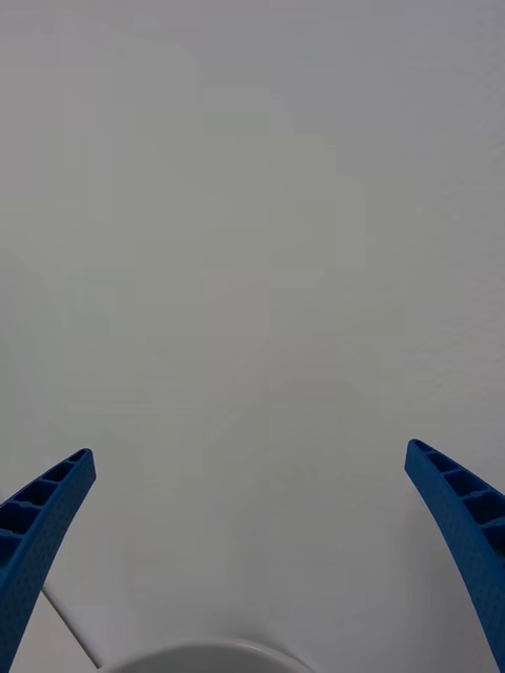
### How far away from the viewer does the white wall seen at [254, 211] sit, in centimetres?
25.2 centimetres

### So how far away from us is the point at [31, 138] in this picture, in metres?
0.360 metres

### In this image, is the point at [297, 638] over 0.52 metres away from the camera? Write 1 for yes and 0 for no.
0

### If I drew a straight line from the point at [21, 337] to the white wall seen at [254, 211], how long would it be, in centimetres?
25.9 centimetres

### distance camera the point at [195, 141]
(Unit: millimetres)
274 millimetres

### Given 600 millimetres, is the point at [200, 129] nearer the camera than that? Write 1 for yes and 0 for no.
1

